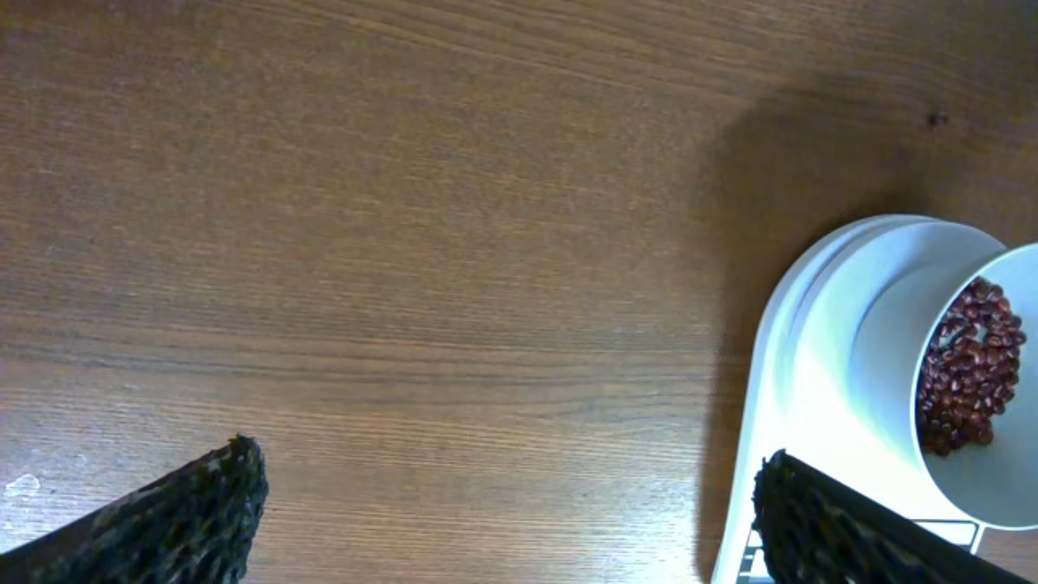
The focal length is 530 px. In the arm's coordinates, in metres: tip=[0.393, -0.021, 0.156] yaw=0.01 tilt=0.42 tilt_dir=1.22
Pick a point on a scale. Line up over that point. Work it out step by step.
Scale: pixel (798, 412)
Spot straight below the gripper: (465, 339)
Error right in the picture: about 0.161 m
Error up in the picture: about -0.035 m
Picture right, in the arm's axes = (cos(yaw), sin(yaw)) = (cos(0.01), sin(0.01)) = (1.000, 0.010)
Picture up, in the arm's axes = (-sin(yaw), cos(yaw)) = (-0.010, 1.000)
Move = error right * picture right + error up * picture up = 0.161 * (1.000, 0.010) + (-0.035) * (-0.010, 1.000) = (0.161, -0.033) m
Goal = tip + move = (0.393, -0.021) + (0.161, -0.033) = (0.554, -0.054) m
Length of the move = sqrt(0.161^2 + (-0.033)^2) = 0.164 m
Already lined up (within 0.02 m)? 0.164 >= 0.02, so no
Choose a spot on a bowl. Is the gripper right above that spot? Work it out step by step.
Bowl: pixel (985, 476)
Spot straight below the gripper: (465, 339)
Error right in the picture: about 0.241 m
Error up in the picture: about -0.060 m
Picture right, in the arm's axes = (cos(yaw), sin(yaw)) = (cos(0.01), sin(0.01)) = (1.000, 0.010)
Picture up, in the arm's axes = (-sin(yaw), cos(yaw)) = (-0.010, 1.000)
Move = error right * picture right + error up * picture up = 0.241 * (1.000, 0.010) + (-0.060) * (-0.010, 1.000) = (0.242, -0.058) m
Goal = tip + move = (0.393, -0.021) + (0.242, -0.058) = (0.635, -0.079) m
Length of the move = sqrt(0.242^2 + (-0.058)^2) = 0.249 m
Lined up (within 0.02 m)? 0.249 >= 0.02, so no
